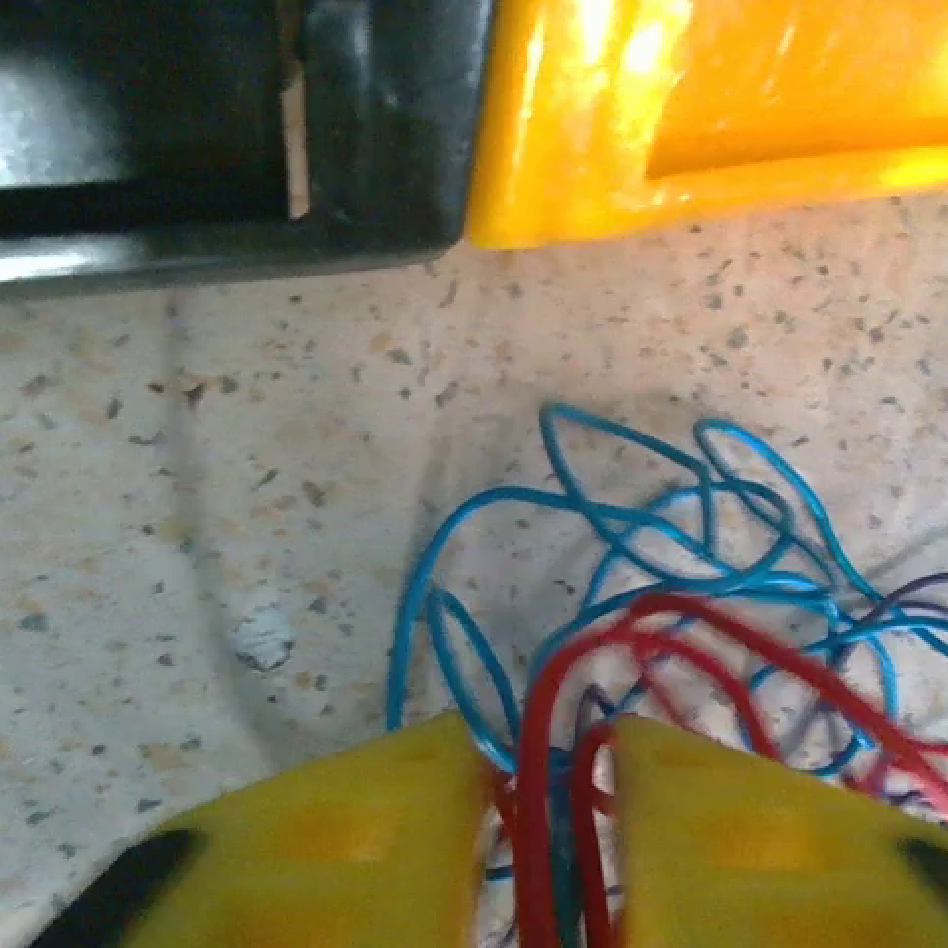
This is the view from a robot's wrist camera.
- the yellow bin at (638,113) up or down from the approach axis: Up.
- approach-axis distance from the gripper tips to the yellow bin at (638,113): 7 mm.
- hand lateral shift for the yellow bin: 8 mm right.
